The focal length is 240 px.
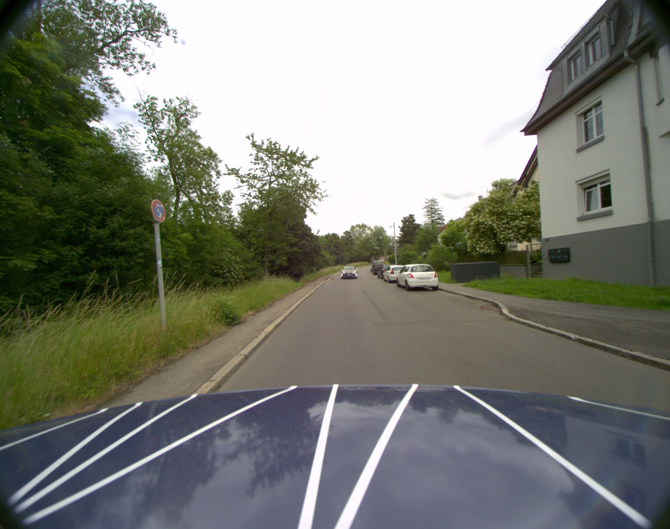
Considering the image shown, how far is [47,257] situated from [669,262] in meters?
21.4

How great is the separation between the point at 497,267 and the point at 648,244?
660 centimetres

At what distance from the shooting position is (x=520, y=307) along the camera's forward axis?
7519 millimetres

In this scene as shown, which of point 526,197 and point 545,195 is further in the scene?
point 526,197

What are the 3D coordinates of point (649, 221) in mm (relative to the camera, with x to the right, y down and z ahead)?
(11696, -1693, 8784)

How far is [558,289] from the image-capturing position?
30.7ft

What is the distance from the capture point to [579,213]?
11.6 m

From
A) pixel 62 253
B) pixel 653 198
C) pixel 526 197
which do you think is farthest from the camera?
pixel 526 197

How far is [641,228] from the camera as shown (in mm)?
9088

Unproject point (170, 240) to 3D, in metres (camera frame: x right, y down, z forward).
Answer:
(-8.79, -1.40, 12.49)

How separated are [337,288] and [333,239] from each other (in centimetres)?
5378

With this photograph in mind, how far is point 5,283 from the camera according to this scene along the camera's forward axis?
7.79 meters

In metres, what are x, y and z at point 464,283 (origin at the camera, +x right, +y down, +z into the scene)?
(8.13, 1.03, 14.93)

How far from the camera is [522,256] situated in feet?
51.8

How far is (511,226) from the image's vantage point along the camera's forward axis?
1655 cm

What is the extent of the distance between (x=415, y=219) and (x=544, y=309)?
7570 centimetres

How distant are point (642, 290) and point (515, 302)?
4.35 metres

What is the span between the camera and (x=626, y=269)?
9687 mm

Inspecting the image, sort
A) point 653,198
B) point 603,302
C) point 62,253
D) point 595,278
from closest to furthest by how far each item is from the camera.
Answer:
point 603,302 < point 62,253 < point 653,198 < point 595,278

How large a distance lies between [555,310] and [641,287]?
17.1 feet

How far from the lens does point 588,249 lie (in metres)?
11.2

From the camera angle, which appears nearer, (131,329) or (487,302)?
(131,329)

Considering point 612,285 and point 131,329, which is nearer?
point 131,329
